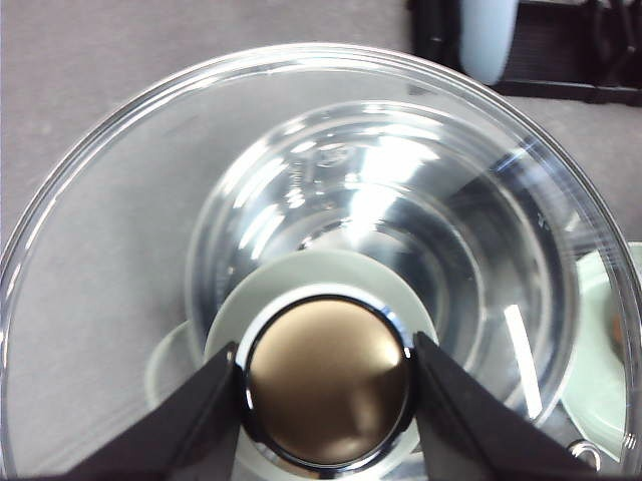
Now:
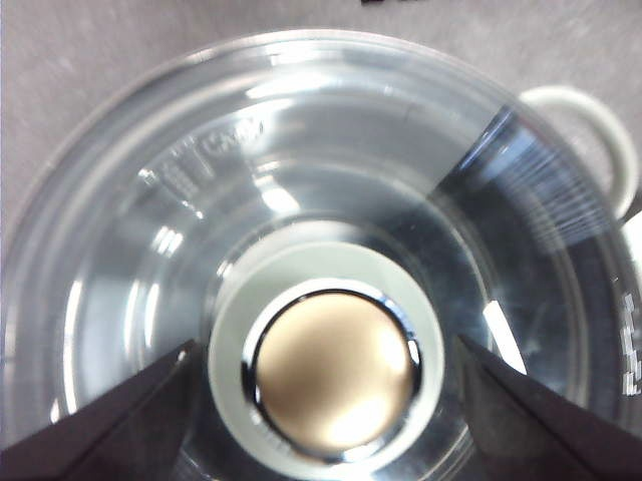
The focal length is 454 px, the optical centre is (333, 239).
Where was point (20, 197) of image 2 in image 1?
[155, 192]
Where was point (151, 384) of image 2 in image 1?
on the gripper
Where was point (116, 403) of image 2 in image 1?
on the gripper
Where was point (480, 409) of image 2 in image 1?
on the gripper
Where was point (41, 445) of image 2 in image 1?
on the gripper
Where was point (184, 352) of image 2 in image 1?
on the gripper
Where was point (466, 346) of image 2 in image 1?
on the gripper
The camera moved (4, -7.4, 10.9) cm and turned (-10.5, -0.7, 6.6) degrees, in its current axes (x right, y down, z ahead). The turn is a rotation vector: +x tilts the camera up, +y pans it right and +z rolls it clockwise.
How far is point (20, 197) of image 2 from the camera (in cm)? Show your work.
Same point in image 1: (155, 192)
Lens distortion: small
Corrected for the turn = (155, 192) rotated by (10.5, 0.7, -6.6) degrees = (147, 127)
Disparity in x = 147 - 20 = 127 px
Pixels from centre = 147 - 333 = -186 px
Depth = (focal length * move right - pixels from centre * move ahead) / disparity = (454 * 4 - (-186) * 10.9) / 127 = (1816 - (-2027.4)) / 127 = 3843.4 / 127 = 30.3 cm
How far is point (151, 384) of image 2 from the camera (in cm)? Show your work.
Same point in image 1: it moves with the camera, so can't triangulate
Depth by eye ≈ 9.8 cm
